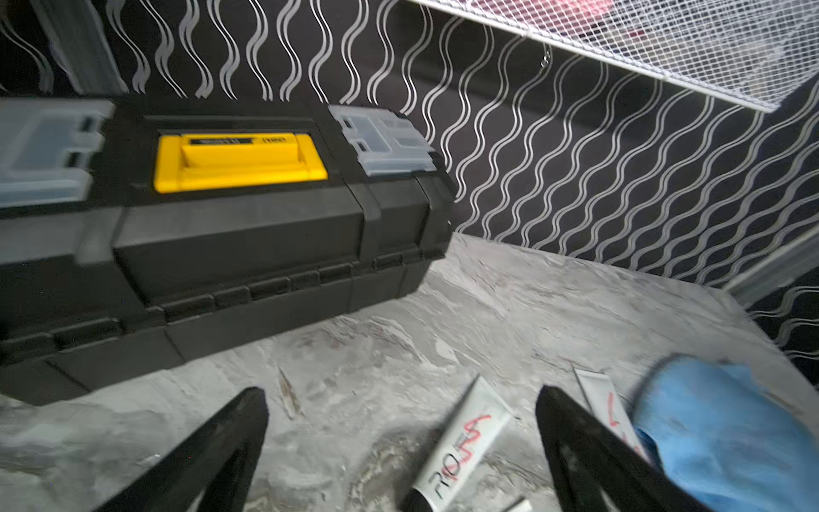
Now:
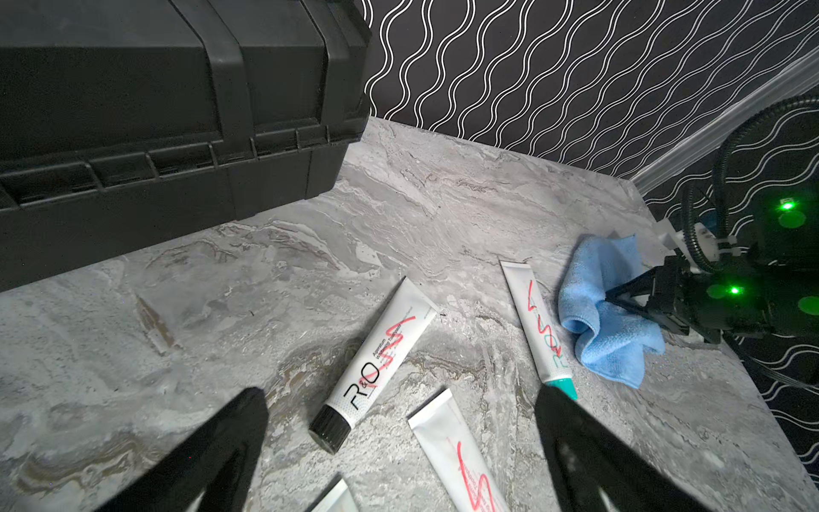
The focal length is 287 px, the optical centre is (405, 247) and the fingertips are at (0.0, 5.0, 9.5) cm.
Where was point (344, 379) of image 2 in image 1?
[428, 466]
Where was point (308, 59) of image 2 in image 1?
[416, 209]
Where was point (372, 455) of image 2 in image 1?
out of view
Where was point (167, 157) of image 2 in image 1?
[326, 273]
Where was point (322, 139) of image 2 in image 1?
[418, 258]
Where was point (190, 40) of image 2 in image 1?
[356, 209]
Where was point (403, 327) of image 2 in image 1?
[479, 424]
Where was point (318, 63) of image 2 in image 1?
[422, 211]
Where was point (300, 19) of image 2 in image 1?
[415, 189]
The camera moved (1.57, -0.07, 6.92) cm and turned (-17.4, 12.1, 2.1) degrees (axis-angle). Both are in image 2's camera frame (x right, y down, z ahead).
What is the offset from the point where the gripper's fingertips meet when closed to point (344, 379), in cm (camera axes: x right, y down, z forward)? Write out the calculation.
Match in image 1: (428, 466)
Lens distortion: small
With the camera's turn undone = (428, 466) rotated by (17.4, -12.1, -2.1) degrees = (373, 352)
Parallax in x = 373 - 344 = 29 px
Pixels from centre = 373 - 405 = -32 px
Depth = (focal length × move right - pixels from centre × move ahead) / parallax = (287 × 1.57 - (-32) × 6.92) / 29 = (450.59 - (-221.44)) / 29 = 672.03 / 29 = 23.2 cm
Right of the camera ≈ -5.0 cm
Down from the camera ≈ 10.1 cm
Offset = (right, down, depth) - fingertips = (-5.0, 10.1, 23.2) - (0.0, 5.0, 9.5) = (-5.0, 5.1, 13.7) cm
If I closed now, would that point be between the fingertips? no
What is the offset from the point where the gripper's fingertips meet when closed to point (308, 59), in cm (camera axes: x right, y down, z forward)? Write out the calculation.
Match in image 1: (416, 209)
Lens distortion: small, but non-square pixels can throw off triangulation
Depth ≈ 18.1 cm
Right of the camera ≈ -6.1 cm
Down from the camera ≈ -11.1 cm
Offset = (right, down, depth) - fingertips = (-6.1, -11.1, 18.1) - (0.0, 5.0, 9.5) = (-6.1, -16.1, 8.6) cm
If I closed now, would that point be between the fingertips? no
